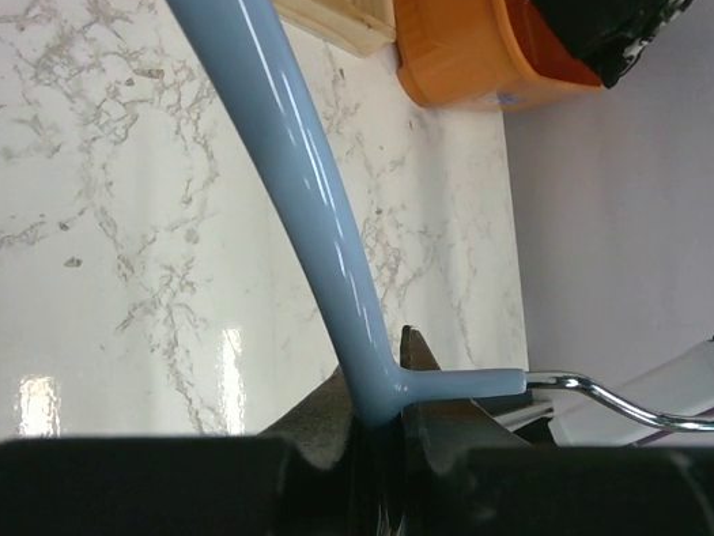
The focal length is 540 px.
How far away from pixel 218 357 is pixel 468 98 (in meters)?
0.462

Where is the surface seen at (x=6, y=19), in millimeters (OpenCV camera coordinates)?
(-232, -165, 372)

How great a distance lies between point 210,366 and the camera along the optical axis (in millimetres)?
440

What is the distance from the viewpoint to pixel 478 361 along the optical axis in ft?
2.434

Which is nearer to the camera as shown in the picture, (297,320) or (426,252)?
(297,320)

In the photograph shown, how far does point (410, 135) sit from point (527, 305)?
15.13 inches

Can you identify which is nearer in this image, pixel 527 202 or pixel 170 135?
pixel 170 135

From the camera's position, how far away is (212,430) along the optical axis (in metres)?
0.433

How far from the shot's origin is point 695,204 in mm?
747

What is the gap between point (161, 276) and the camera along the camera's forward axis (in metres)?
0.422

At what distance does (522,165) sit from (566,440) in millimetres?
534

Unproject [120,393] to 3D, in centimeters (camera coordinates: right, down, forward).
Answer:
(-16.7, 8.9, 38.6)

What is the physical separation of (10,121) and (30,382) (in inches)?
6.69

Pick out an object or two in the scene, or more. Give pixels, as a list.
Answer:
- hanger (293, 155)

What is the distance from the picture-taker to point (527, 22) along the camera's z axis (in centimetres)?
91.3

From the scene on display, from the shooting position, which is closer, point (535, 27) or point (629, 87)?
point (629, 87)

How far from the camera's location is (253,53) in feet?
0.197

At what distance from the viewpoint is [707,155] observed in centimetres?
74.1
